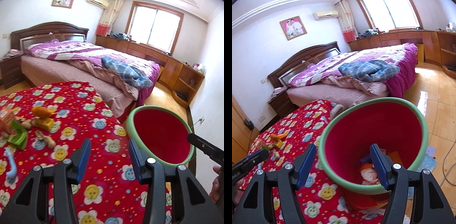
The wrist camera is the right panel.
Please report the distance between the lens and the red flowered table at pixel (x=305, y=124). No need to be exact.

15 inches, roughly.

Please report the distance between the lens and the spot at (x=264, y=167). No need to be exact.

11 inches, roughly.

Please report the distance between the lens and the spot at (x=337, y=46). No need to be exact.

107 inches, roughly.

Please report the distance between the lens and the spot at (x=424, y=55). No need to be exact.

66 inches, roughly.

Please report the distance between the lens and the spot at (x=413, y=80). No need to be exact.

36 inches, roughly.

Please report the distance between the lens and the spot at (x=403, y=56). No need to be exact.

33 inches, roughly.

